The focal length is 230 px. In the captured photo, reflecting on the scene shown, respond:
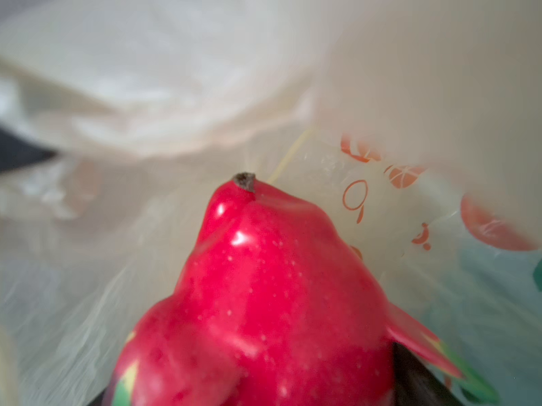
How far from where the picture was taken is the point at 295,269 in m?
0.06

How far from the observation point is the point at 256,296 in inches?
2.38

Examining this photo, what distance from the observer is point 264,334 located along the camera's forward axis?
0.06 metres

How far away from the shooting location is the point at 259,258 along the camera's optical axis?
0.06 meters

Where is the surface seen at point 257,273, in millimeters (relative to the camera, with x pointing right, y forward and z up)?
(-3, 62, -18)

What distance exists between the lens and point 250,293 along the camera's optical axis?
6.1 centimetres

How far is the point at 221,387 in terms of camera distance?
0.174ft

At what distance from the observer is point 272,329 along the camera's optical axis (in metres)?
0.06

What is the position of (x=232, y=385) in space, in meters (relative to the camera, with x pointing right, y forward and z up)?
(-0.009, 0.054, -0.041)

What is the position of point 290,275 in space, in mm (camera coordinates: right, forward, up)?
(6, 63, -19)

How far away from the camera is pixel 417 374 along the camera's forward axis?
0.06 meters

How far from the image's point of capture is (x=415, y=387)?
2.40 inches

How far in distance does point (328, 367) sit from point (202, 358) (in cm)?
3.2
